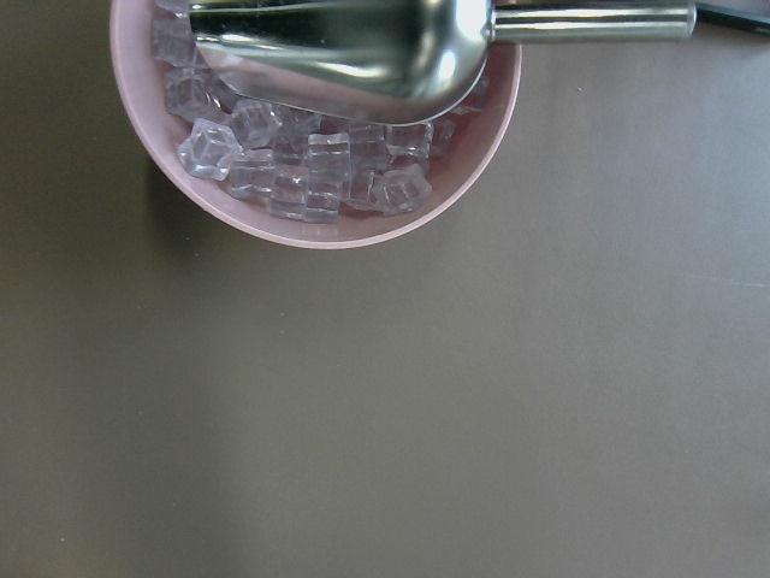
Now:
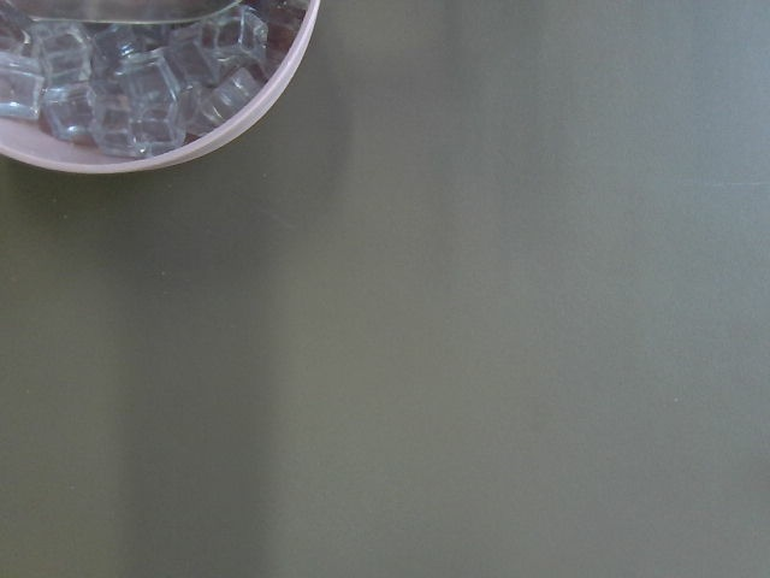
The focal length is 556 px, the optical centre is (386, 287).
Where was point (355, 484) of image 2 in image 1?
[429, 510]
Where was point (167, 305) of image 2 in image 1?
[283, 343]
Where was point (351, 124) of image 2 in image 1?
[461, 202]
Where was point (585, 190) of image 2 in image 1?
[638, 278]
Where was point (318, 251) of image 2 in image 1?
[420, 307]
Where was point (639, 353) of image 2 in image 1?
[664, 412]
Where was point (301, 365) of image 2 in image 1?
[395, 404]
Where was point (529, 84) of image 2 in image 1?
[606, 187]
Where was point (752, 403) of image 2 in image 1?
[740, 457]
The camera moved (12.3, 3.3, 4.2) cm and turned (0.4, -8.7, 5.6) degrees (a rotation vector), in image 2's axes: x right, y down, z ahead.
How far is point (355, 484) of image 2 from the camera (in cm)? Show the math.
In image 1: (429, 510)
Lens distortion: small
Corrected for the turn = (429, 510) rotated by (-0.4, 8.7, -5.6) degrees = (538, 511)
Disparity in x = 538 − 355 = 183 px
Pixels from centre = 538 − 386 = 152 px
Depth = (focal length × move right − pixels from centre × move ahead) / disparity = (556 × 12.3 − 152 × 4.2) / 183 = (6838.8 − 638.4) / 183 = 6200.4 / 183 = 33.9 cm
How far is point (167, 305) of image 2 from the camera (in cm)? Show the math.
In image 1: (283, 343)
Lens distortion: small
Corrected for the turn = (283, 343) rotated by (-0.4, 8.7, -5.6) degrees = (374, 352)
Disparity in x = 374 − 167 = 207 px
Pixels from centre = 374 − 386 = -12 px
Depth = (focal length × move right − pixels from centre × move ahead) / disparity = (556 × 12.3 − (-12) × 4.2) / 207 = (6838.8 − (-50.4)) / 207 = 6889.2 / 207 = 33.3 cm
